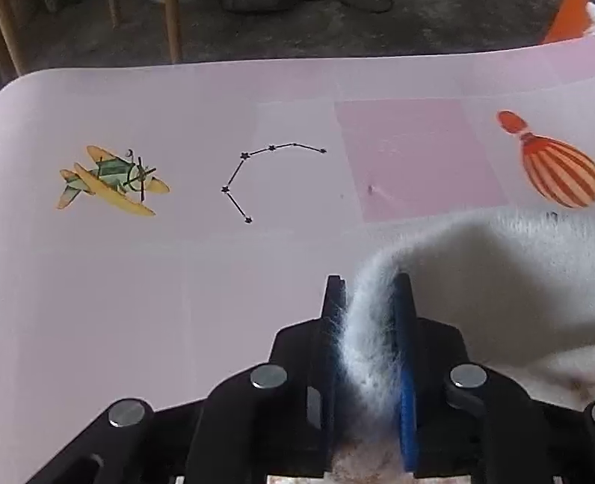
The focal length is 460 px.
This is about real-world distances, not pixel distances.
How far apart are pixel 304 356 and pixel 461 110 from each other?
267 millimetres

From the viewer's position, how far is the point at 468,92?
31.4 cm

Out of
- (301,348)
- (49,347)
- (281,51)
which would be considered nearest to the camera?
(301,348)

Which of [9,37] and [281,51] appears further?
[281,51]

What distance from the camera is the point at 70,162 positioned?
0.258 meters

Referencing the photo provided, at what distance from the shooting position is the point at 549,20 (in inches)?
49.68

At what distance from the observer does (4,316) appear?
0.209m

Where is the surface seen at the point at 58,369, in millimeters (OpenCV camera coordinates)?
(-118, 65, 198)

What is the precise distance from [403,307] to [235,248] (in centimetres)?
14.8

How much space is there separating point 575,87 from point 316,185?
235 millimetres

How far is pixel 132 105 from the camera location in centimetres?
28.7

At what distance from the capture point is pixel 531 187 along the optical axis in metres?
0.270

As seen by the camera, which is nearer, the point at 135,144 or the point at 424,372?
the point at 424,372

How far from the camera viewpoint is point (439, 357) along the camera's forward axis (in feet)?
0.287

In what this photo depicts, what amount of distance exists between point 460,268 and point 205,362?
0.416 feet

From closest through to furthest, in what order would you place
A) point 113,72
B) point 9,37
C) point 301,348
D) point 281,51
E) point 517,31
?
point 301,348
point 113,72
point 9,37
point 281,51
point 517,31

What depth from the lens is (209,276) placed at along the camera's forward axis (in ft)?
0.760

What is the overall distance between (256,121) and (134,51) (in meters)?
0.942

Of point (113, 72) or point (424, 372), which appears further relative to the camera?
point (113, 72)

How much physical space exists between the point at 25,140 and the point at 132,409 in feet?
0.859

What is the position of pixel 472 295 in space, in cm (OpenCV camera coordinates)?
(5.5, 1.8, 14.0)

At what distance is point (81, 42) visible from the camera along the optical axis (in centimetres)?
105.7

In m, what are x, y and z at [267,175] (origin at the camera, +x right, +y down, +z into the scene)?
(-0.018, -0.038, 0.267)
